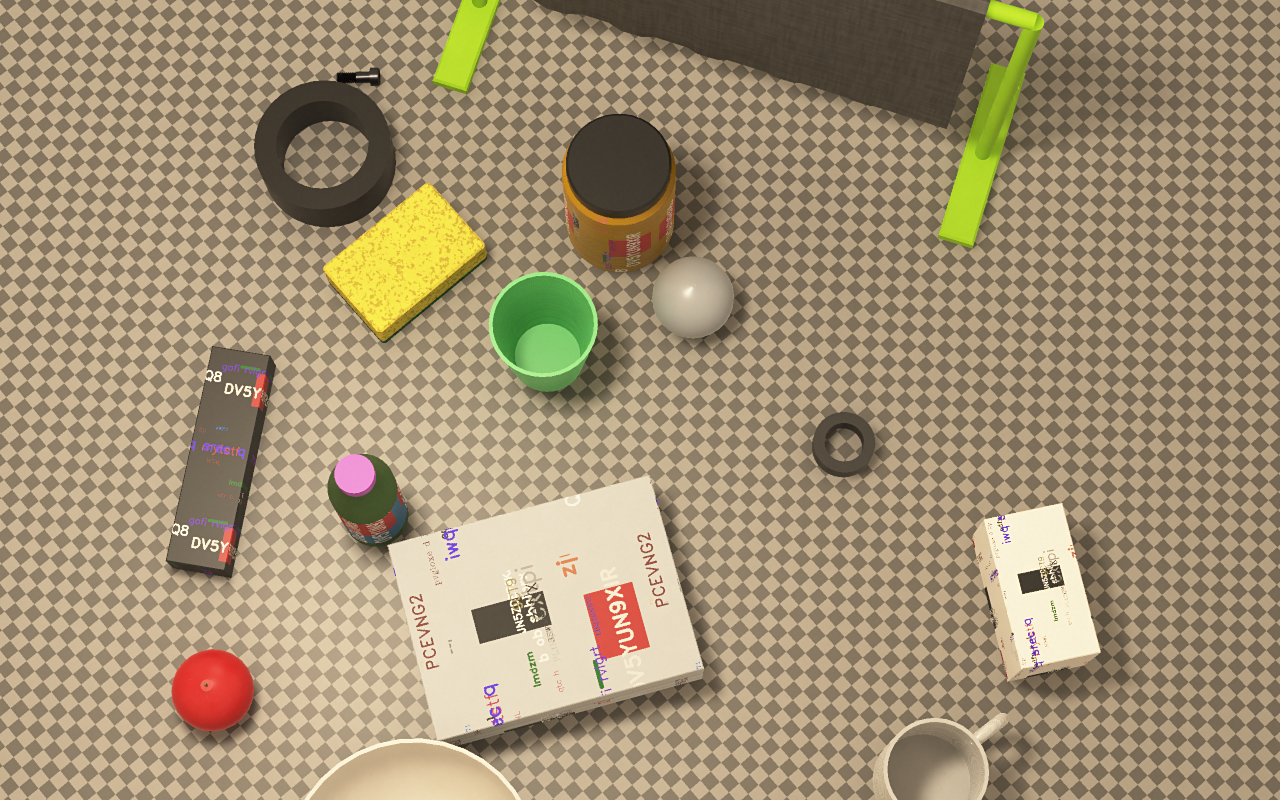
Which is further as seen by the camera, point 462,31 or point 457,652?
point 462,31

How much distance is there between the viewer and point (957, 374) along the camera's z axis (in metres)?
2.04

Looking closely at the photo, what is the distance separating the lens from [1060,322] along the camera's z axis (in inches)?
80.87

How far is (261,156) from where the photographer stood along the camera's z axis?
2038 millimetres

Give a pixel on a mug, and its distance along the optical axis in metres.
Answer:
(935, 761), 1.964 metres

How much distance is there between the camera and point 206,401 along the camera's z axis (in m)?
2.00

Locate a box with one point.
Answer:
(1035,592)

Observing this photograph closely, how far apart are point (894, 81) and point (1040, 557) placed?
390mm

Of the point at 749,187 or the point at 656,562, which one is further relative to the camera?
the point at 749,187

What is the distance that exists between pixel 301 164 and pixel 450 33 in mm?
168

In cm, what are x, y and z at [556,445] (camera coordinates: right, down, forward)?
(-6.8, 3.7, 202.9)

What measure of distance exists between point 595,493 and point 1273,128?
659mm

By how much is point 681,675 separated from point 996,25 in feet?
2.06

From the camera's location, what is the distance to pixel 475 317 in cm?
205.5

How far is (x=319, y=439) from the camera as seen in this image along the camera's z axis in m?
2.03

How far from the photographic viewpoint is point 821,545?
6.592 feet

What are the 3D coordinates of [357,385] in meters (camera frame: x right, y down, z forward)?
(-0.232, -0.012, 2.041)

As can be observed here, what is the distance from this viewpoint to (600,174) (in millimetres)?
1925
